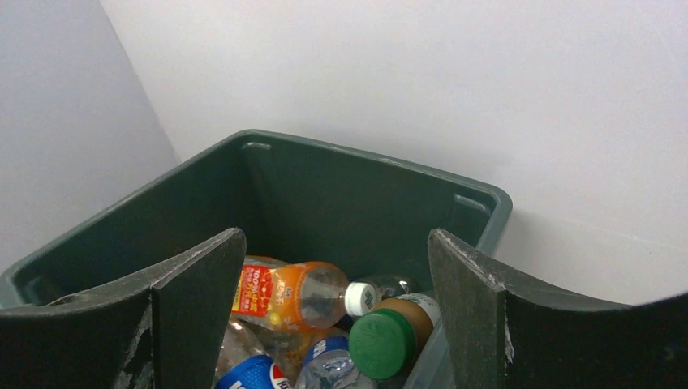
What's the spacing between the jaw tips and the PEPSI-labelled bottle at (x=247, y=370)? It measures 17 cm.
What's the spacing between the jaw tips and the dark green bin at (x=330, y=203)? It measures 25 cm.
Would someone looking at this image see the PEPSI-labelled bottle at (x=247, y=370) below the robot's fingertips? Yes.
